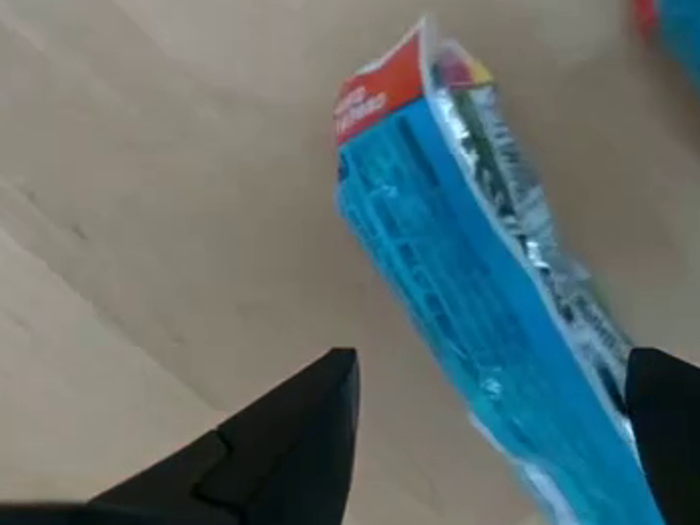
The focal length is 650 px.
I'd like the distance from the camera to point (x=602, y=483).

0.120 m.

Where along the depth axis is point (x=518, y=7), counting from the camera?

0.124 m.

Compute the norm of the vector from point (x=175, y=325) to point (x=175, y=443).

0.031 m.

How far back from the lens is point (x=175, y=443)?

0.160 m.

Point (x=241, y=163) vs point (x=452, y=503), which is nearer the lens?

Point (x=241, y=163).

